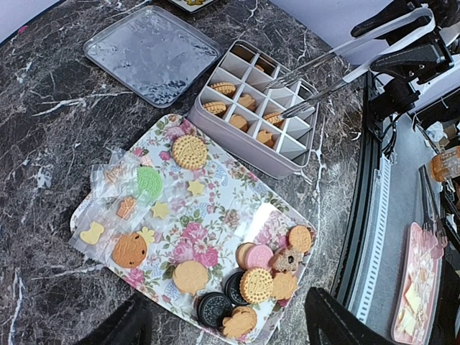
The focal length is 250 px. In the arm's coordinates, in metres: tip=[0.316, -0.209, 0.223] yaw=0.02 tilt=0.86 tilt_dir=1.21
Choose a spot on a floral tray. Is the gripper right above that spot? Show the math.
Floral tray: at (205, 226)
Spot straight below the gripper: (160, 277)
Gap right in the image ≈ 0.056 m
Gap up in the image ≈ 0.066 m
Image right, in the arm's axes = (cos(yaw), sin(yaw)) = (cos(0.02), sin(0.02)) = (1.000, 0.020)
Image up, in the arm's axes = (-sin(yaw), cos(yaw)) = (-0.020, 1.000)
Move = gap right · image right + gap up · image up = 0.056 · (1.000, 0.020) + 0.066 · (-0.020, 1.000) = (0.055, 0.067) m
New position = tip + move = (0.316, -0.209) + (0.055, 0.067) = (0.371, -0.142) m
Length of the move = √(0.055² + 0.067²) = 0.087 m
Lined up (within 0.02 m)? 0.087 ≥ 0.02, so no
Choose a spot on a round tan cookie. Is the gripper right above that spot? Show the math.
Round tan cookie: at (189, 149)
Spot straight below the gripper: (160, 277)
Gap right in the image ≈ 0.028 m
Gap up in the image ≈ 0.165 m
Image right, in the arm's axes = (cos(yaw), sin(yaw)) = (cos(0.02), sin(0.02)) = (1.000, 0.020)
Image up, in the arm's axes = (-sin(yaw), cos(yaw)) = (-0.020, 1.000)
Move = gap right · image right + gap up · image up = 0.028 · (1.000, 0.020) + 0.165 · (-0.020, 1.000) = (0.025, 0.166) m
New position = tip + move = (0.316, -0.209) + (0.025, 0.166) = (0.341, -0.043) m
Length of the move = √(0.025² + 0.166²) = 0.168 m
Lined up (within 0.02 m)? 0.168 ≥ 0.02, so no
